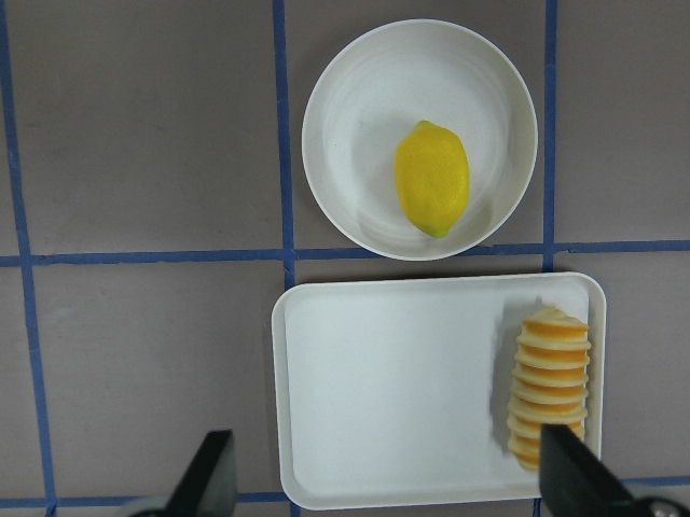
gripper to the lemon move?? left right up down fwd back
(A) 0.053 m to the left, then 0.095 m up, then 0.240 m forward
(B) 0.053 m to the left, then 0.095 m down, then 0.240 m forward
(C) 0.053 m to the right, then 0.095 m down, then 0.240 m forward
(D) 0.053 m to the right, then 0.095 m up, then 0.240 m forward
D
